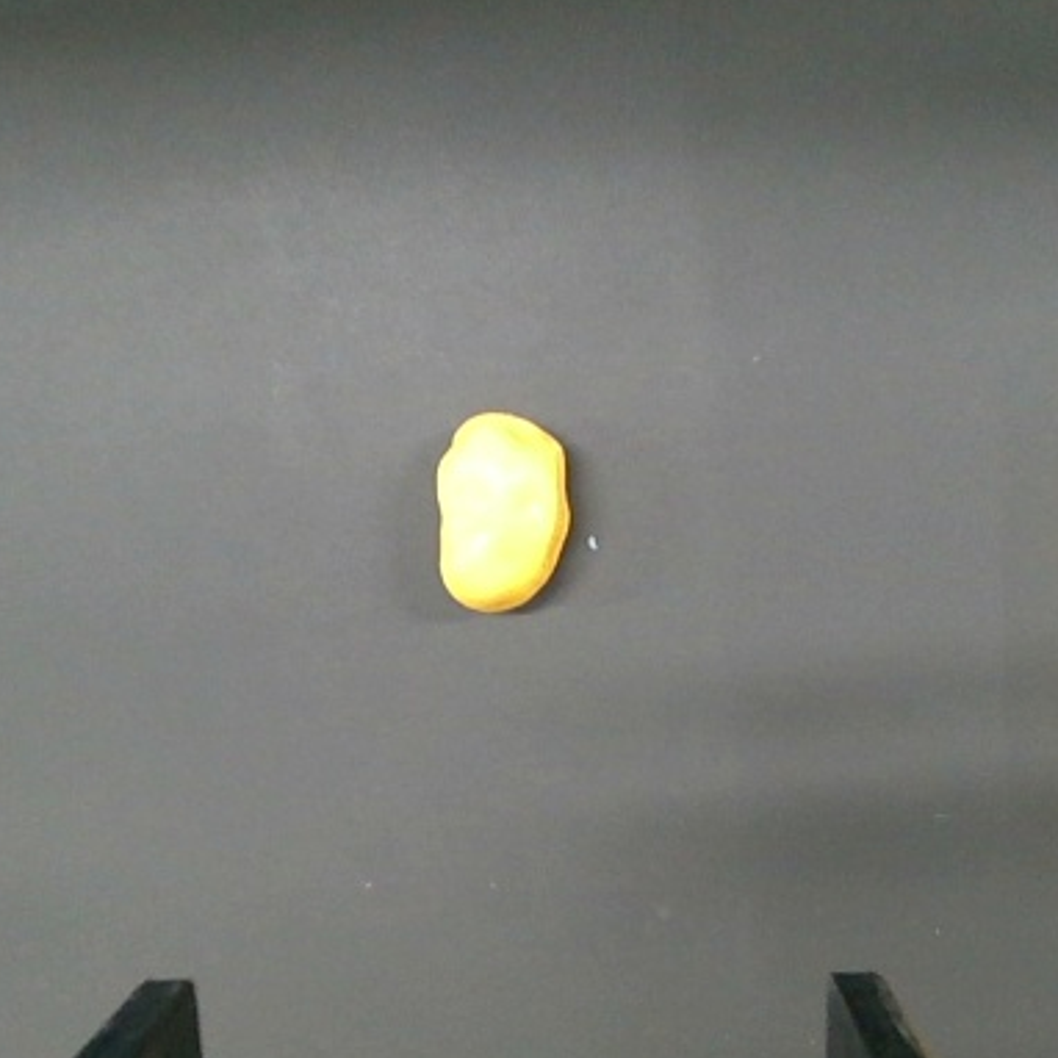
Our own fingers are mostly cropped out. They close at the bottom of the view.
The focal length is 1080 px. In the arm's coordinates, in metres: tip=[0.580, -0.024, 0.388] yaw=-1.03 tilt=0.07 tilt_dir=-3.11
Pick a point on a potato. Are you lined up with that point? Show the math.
Potato: at (502, 513)
Where the gripper would land: (589, 650)
Offset right in the picture: about -0.036 m
Offset up in the picture: about 0.072 m
Picture right, in the arm's axes = (cos(yaw), sin(yaw)) = (cos(-1.03), sin(-1.03)) = (0.515, -0.857)
Picture up, in the arm's axes = (-sin(yaw), cos(yaw)) = (0.857, 0.515)
Move = offset right * picture right + offset up * picture up = -0.036 * (0.515, -0.857) + 0.072 * (0.857, 0.515) = (0.043, 0.068) m
Target = tip + move = (0.580, -0.024) + (0.043, 0.068) = (0.623, 0.044) m
Distance to move = sqrt(0.043^2 + 0.068^2) = 0.080 m
Lined up (within 0.02 m)? 0.080 >= 0.02, so no
